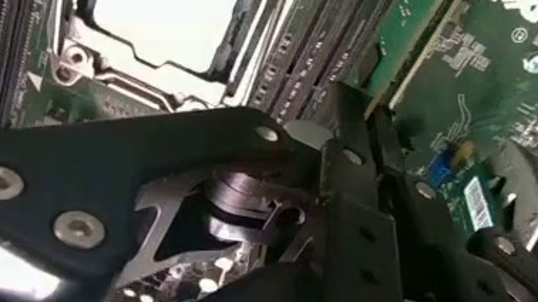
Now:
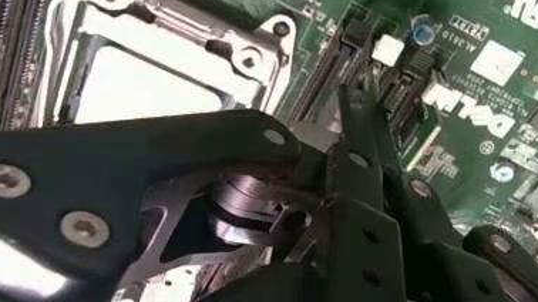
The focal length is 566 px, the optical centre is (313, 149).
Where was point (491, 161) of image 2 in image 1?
[524, 51]
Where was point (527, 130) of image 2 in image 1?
out of view
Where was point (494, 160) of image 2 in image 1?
[527, 49]
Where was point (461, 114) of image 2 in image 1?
out of view
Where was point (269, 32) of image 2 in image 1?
out of view
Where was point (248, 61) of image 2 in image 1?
out of view
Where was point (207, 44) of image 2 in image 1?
out of view
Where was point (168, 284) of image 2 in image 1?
hidden
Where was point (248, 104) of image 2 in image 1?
out of view
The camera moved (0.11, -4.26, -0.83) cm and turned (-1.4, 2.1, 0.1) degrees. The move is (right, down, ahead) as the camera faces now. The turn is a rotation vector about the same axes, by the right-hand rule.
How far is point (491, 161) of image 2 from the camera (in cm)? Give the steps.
In image 1: (524, 51)
Lens distortion: small
Without the rotation = (524, 51) rotated by (1.4, -2.1, -0.1) degrees = (501, 38)
Parallax in y = 38 - 161 = -123 px
Pixels from centre = 38 - 149 = -111 px
Depth = (focal length * move down - pixels from centre * move ahead) / parallax = (566 * (-4.26) - (-111) * (-0.83)) / (-123) = (-2411.16 - 92.13) / (-123) = -2503.29 / (-123) = 20.4 cm
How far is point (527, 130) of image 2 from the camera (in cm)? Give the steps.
In image 1: out of view, so can't triangulate
Estimated depth ≈ 19.4 cm
